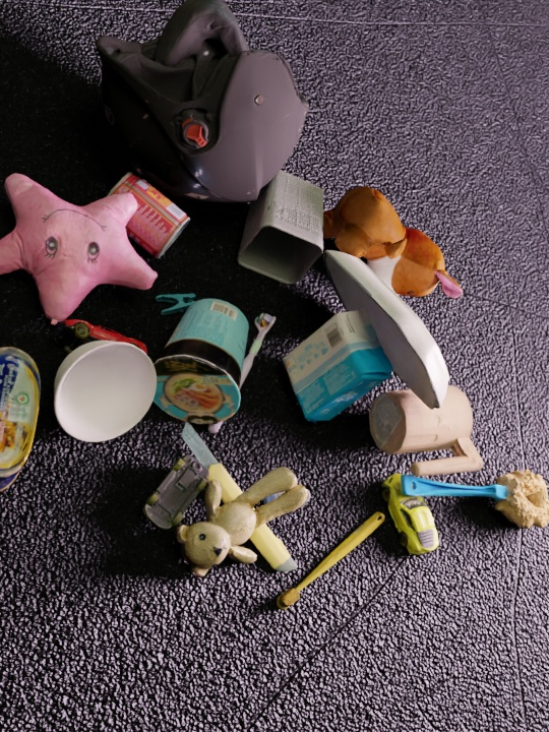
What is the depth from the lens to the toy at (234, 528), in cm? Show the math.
Opposite edges: (192, 572), (308, 490)
Real size across the line of sight ~ 15.6 cm
Size in the image = sqrt((308 - 192)**2 + (572 - 490)**2) = 142 px
Focal length ~ 930 px
Distance = focal length * real size / size in the image = 930 * 15.6 / 142 = 102.2 cm
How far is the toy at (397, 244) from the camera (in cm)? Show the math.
Opposite edges: (345, 192), (457, 298)
Real size across the line of sight ~ 21.0 cm
Size in the image = sqrt((457 - 345)**2 + (298 - 192)**2) = 154 px
Distance = focal length * real size / size in the image = 930 * 21.0 / 154 = 126.8 cm
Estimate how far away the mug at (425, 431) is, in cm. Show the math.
Opposite edges: (369, 429), (472, 429)
Real size across the line of sight ~ 13.0 cm
Size in the image = 472 - 369 = 103 px
Distance = focal length * real size / size in the image = 930 * 13.0 / 103 = 117.4 cm
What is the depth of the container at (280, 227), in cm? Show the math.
Opposite edges: (306, 180), (267, 277)
Real size across the line of sight ~ 13.7 cm
Size in the image = sqrt((306 - 267)**2 + (277 - 180)**2) = 105 px
Distance = focal length * real size / size in the image = 930 * 13.7 / 105 = 121.3 cm
